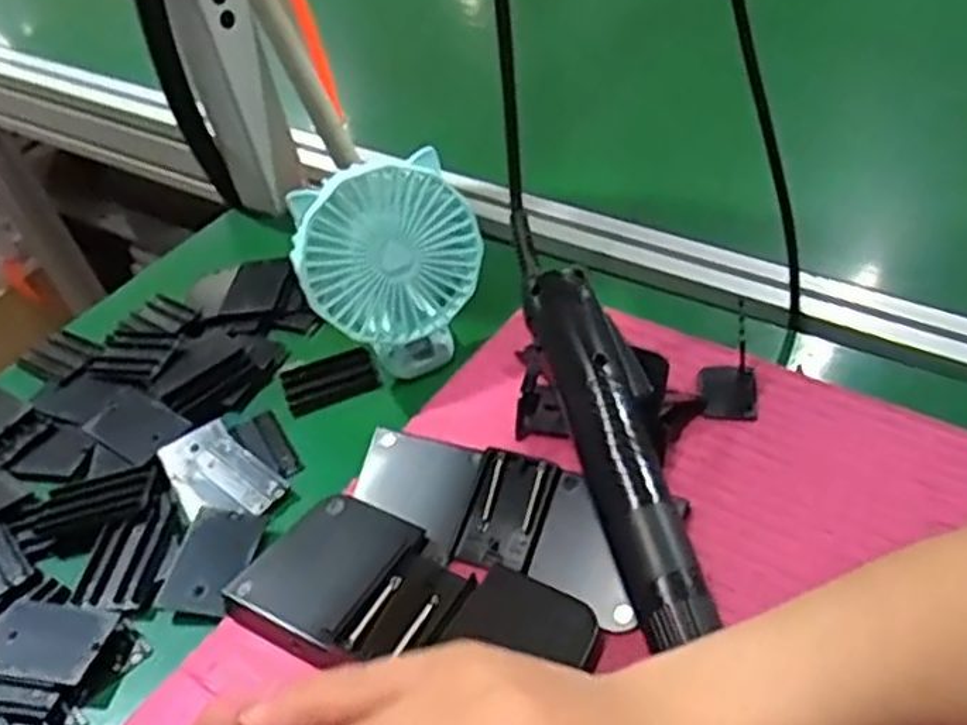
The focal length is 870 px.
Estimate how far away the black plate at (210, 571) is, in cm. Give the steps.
Endpoints: (237, 513), (185, 616)
Actual size ≈ 5.8 cm
Apparent size = sqrt((237 - 185)^2 + (616 - 513)^2) = 115 px
Distance from the camera = focal length * actual size / apparent size = 870 * 5.8 / 115 = 43.9 cm
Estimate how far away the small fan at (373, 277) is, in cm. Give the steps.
Endpoints: (390, 156), (390, 377)
Actual size ≈ 12.5 cm
Apparent size = 377 - 156 = 221 px
Distance from the camera = focal length * actual size / apparent size = 870 * 12.5 / 221 = 49.2 cm
